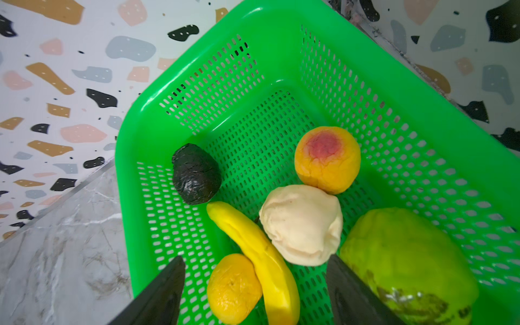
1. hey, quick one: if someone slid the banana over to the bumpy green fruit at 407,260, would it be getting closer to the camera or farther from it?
closer
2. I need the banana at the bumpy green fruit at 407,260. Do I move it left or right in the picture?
right
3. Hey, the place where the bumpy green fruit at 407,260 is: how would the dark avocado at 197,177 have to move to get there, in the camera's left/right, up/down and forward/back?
16.0 centimetres to the right, 3.8 centimetres down, 10.4 centimetres back
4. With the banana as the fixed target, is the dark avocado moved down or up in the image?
down
